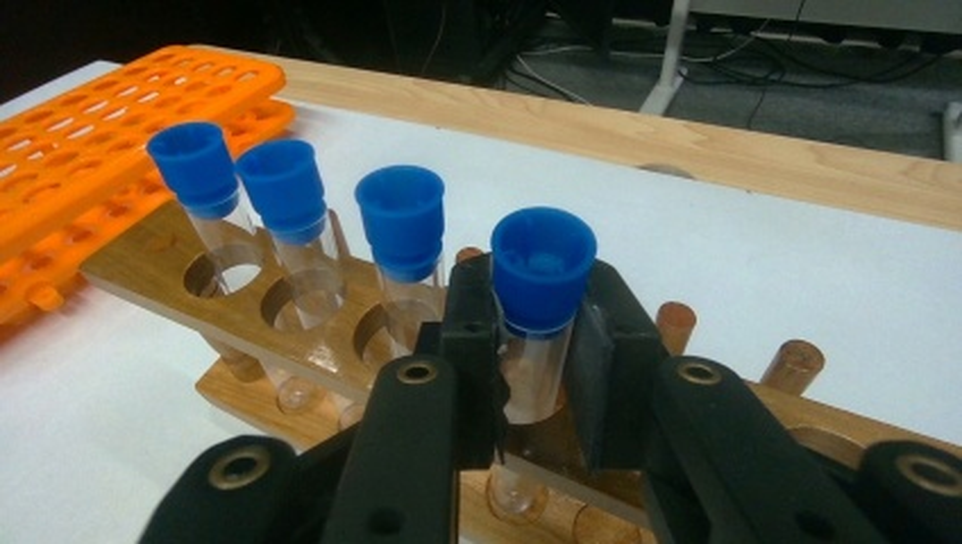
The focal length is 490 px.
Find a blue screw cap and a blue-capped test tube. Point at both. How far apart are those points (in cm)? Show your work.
Blue screw cap: at (189, 153), depth ≈ 11.5 cm
Blue-capped test tube: at (398, 193), depth ≈ 8.3 cm
Gap in the image plane ≈ 5.6 cm
Depth gap = 11.5 - 8.3 = 3.2 cm
Total distance = sqrt(gap in the image plane^2 + depth gap^2) = sqrt(5.6^2 + 3.2^2) = 6.4 cm
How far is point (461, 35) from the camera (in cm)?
145.6
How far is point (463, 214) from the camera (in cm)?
27.7
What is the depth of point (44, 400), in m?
0.216
